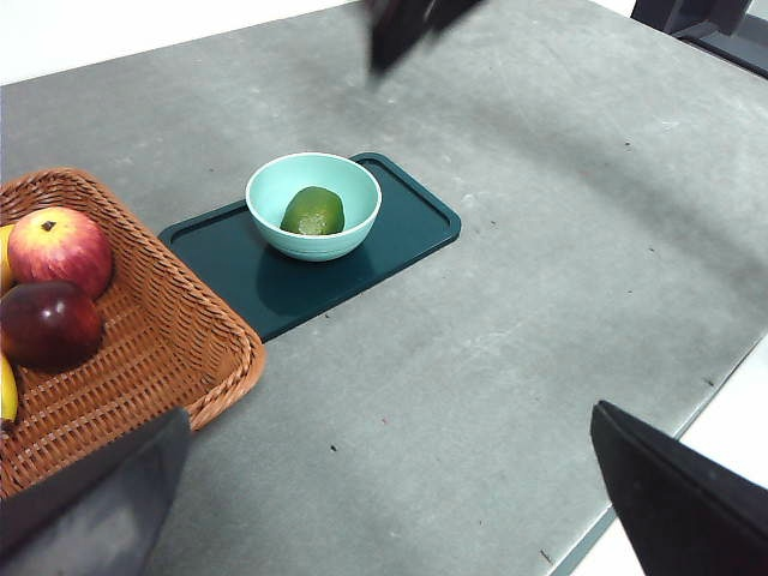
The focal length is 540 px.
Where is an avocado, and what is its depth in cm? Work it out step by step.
Location: (313, 210)
Edge pixels: (286, 209), (343, 212)
Size in pixels = √((343 − 286)² + (212 − 209)²) = 57 px
True size ≈ 5.3 cm
Depth = focal length × true size ÷ size in pixels = 540 × 5.3 ÷ 57 = 50.2 cm
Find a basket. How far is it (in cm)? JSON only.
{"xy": [157, 348], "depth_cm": 42.9}
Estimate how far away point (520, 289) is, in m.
0.518
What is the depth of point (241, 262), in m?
0.508
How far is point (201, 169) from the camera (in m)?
0.600
